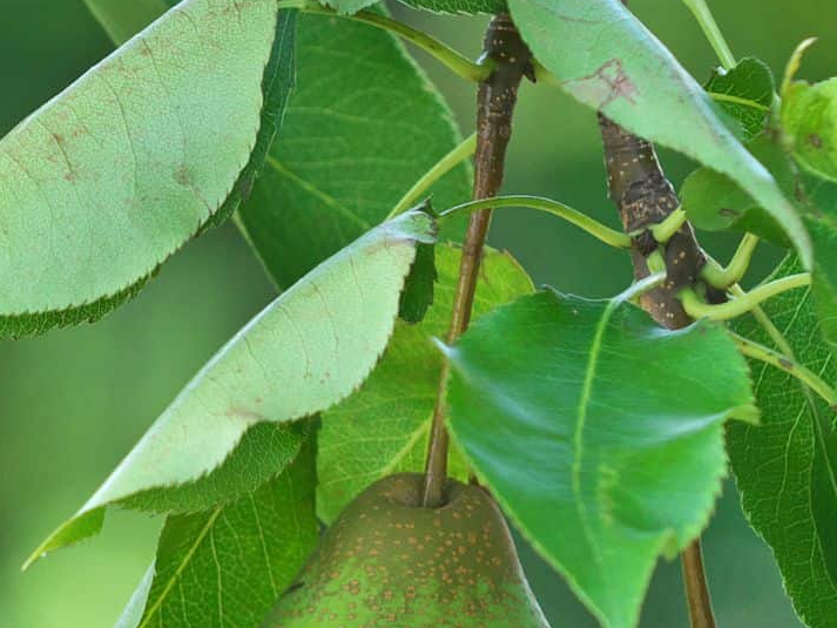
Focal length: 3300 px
How far is the spot at pixel [815, 109] away from the fruit stalk near [478, 221]?
Answer:
About 0.055 metres
Compute the depth of the spot at pixel [815, 109] in camera coordinates.
Answer:
About 0.491 metres
Which is the closer of the two, the spot at pixel [244, 569] or the spot at pixel [596, 352]?
Answer:
The spot at pixel [596, 352]
What is the depth value of the fruit stalk near [478, 221]?
Answer:
About 0.508 metres
